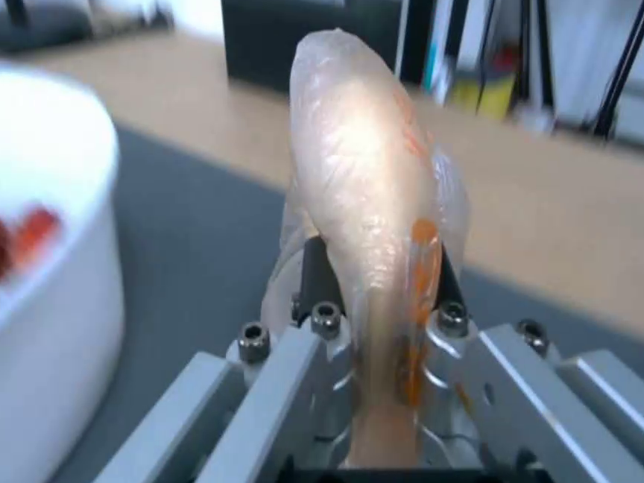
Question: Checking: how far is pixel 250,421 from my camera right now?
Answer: 63 mm

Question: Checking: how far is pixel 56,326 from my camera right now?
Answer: 153 mm

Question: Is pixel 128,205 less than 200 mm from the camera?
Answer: no

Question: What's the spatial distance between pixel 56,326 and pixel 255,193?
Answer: 199 mm

